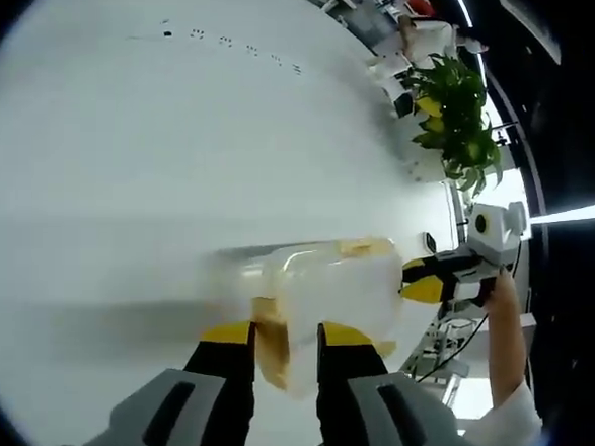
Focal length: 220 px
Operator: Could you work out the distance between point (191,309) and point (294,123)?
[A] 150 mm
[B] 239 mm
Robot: B
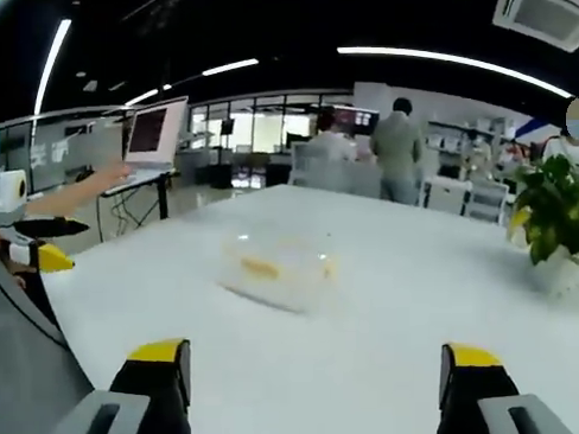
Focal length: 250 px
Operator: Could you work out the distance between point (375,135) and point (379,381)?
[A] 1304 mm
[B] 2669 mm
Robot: B
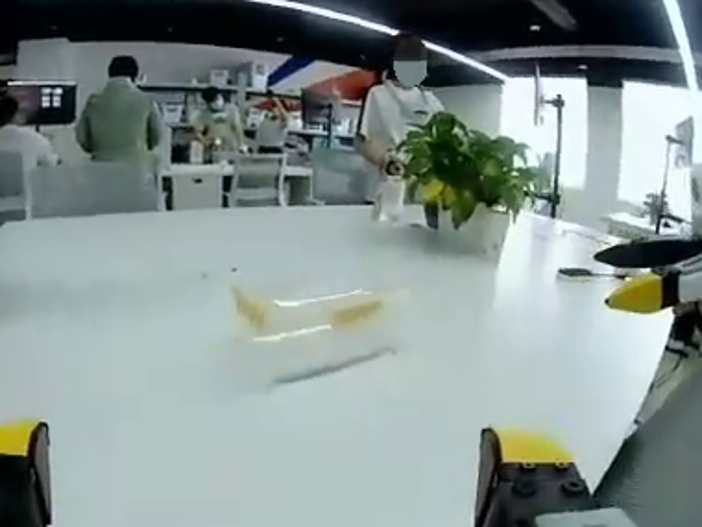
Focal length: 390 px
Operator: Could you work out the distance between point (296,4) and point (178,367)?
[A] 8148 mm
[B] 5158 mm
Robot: B
